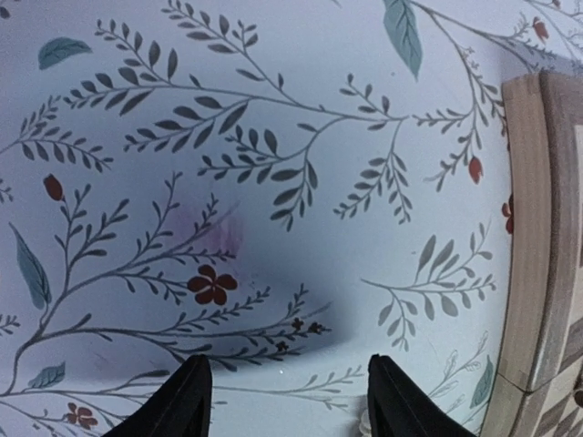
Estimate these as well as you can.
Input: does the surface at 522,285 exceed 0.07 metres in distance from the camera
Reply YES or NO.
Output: YES
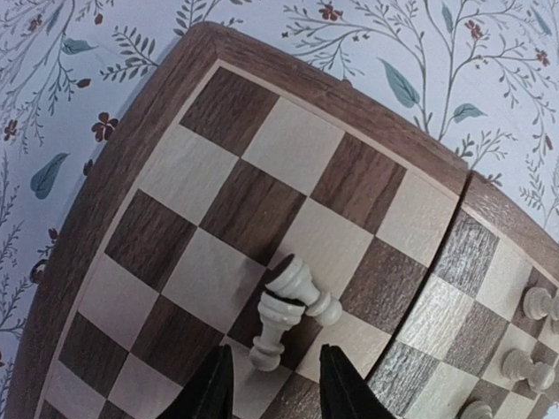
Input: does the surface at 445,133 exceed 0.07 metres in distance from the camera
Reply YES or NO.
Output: YES
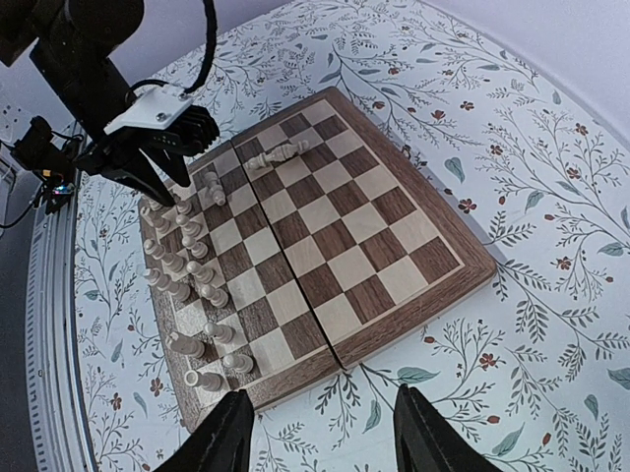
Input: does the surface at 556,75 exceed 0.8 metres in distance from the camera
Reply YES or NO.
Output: NO
